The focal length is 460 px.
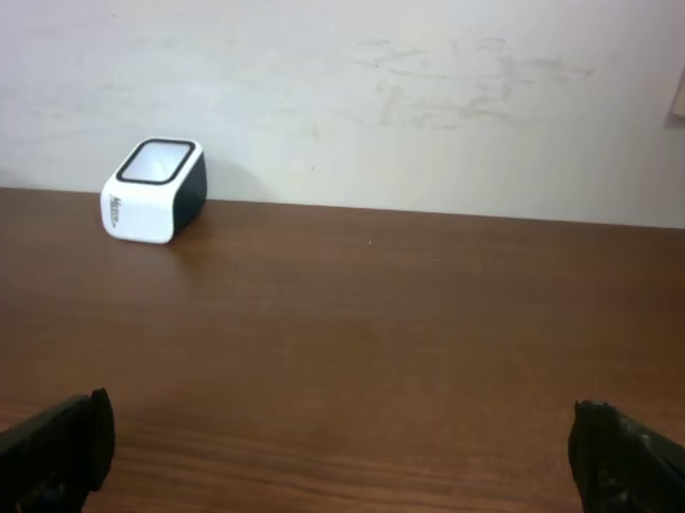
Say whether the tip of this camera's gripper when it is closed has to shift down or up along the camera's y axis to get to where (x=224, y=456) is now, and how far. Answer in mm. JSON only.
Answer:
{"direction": "down", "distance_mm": 90}

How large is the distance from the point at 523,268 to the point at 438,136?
19.5 centimetres

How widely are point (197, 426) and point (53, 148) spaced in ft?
1.71

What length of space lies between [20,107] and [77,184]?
12.0 centimetres

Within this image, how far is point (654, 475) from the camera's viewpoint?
71 millimetres

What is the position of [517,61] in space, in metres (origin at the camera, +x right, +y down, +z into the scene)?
(0.200, -0.223, 0.532)

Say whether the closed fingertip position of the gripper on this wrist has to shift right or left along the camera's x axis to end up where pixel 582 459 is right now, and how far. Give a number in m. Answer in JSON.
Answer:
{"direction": "right", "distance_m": 0.049}

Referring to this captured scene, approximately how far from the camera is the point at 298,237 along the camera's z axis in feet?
1.81

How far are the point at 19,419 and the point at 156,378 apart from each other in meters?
0.09

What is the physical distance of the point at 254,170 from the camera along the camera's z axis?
621mm

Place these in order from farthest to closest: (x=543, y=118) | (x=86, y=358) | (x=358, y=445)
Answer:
(x=543, y=118), (x=86, y=358), (x=358, y=445)

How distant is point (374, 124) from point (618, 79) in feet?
0.93

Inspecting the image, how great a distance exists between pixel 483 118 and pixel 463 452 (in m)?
0.41

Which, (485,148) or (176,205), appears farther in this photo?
(485,148)

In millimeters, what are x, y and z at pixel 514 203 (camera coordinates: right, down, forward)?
(226, -70, 614)

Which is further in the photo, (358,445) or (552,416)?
(552,416)

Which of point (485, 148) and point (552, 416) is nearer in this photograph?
point (552, 416)

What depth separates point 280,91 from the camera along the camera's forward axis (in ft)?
1.87

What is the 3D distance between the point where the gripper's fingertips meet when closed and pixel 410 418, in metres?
0.24

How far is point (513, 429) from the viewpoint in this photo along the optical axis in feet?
1.03

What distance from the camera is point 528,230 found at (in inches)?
23.18

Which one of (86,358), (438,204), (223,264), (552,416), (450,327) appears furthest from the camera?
(438,204)

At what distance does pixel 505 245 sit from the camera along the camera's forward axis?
1.807ft

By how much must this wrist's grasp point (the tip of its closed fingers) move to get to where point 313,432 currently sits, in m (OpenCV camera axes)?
(-0.016, 0.081, 0.209)

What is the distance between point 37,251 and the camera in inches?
19.71

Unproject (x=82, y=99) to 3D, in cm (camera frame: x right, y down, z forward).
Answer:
(-34.2, -20.7, 59.4)

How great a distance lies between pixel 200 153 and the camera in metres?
0.55
